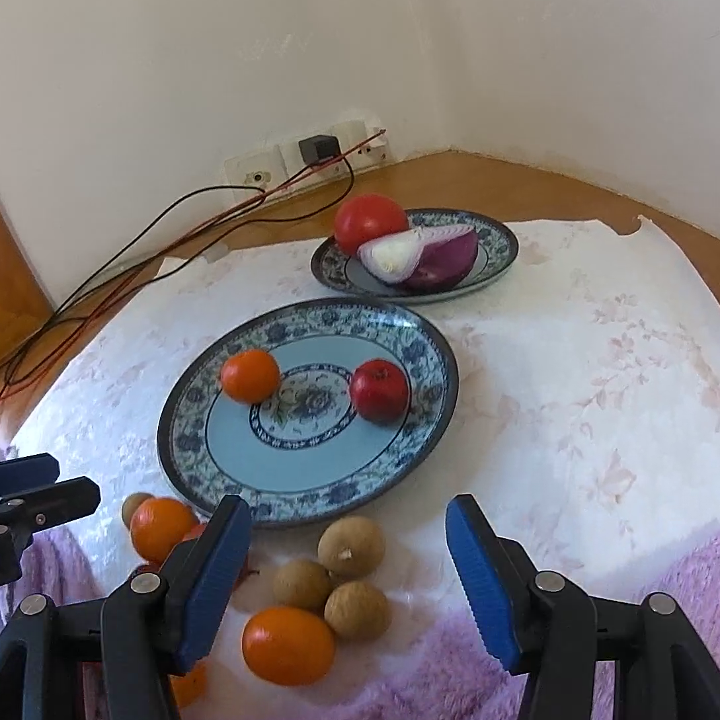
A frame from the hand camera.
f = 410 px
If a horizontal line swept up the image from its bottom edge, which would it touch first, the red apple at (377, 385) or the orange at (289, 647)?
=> The orange
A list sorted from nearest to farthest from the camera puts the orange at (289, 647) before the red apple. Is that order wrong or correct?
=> Correct
